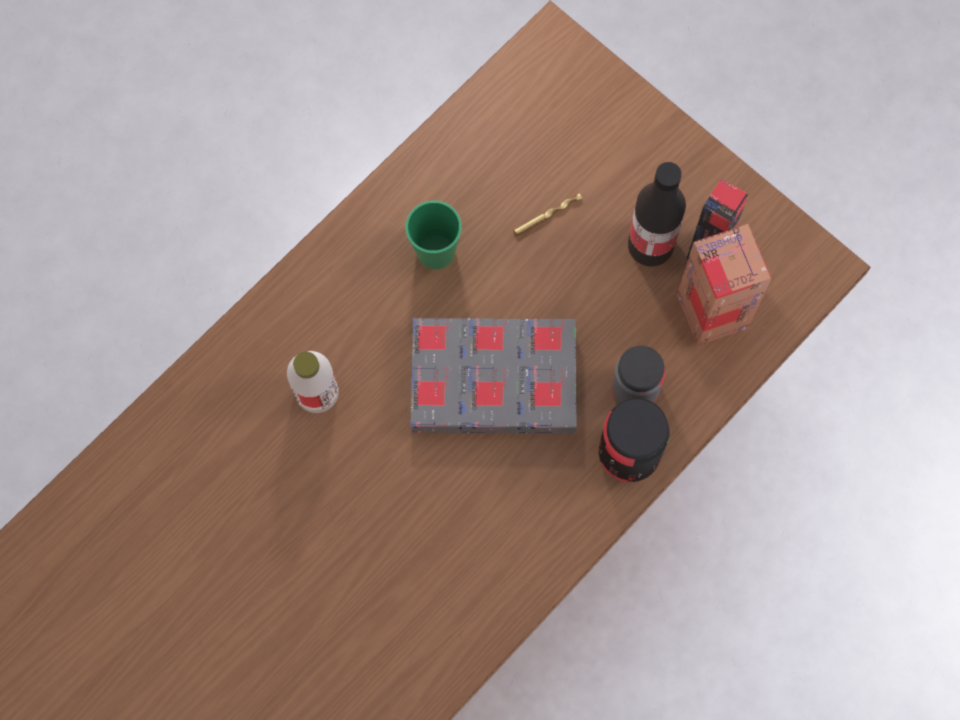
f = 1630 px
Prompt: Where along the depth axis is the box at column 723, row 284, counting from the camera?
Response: ~1.89 meters

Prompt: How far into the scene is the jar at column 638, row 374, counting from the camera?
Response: ~1.96 meters

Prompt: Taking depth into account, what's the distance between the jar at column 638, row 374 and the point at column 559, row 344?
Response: ~0.12 meters

